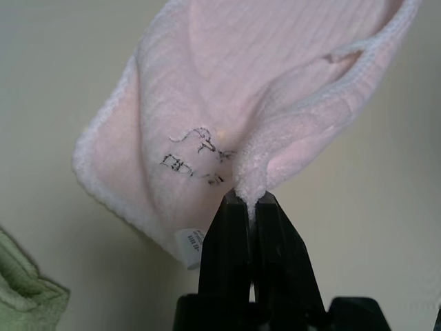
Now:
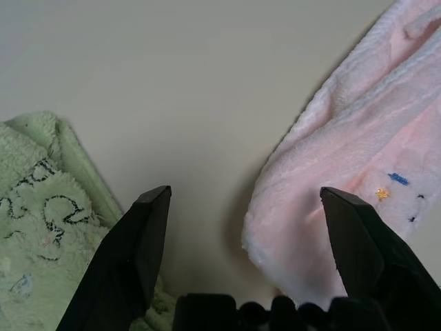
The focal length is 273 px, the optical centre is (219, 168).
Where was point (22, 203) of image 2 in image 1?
out of view
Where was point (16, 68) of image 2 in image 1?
out of view
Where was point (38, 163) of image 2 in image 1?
out of view
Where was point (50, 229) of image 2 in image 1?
out of view
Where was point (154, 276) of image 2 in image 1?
on the gripper
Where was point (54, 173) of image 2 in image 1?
out of view
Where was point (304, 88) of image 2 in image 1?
hidden
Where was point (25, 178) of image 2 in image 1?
out of view
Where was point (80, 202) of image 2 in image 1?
out of view
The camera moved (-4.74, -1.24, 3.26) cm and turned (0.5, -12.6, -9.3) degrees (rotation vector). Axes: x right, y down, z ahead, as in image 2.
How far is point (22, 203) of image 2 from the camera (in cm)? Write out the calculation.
Match in image 1: out of view, so can't triangulate
Estimated depth ≈ 13.7 cm
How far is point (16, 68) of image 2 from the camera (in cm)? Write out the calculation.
Match in image 1: out of view, so can't triangulate
Estimated depth ≈ 21.5 cm
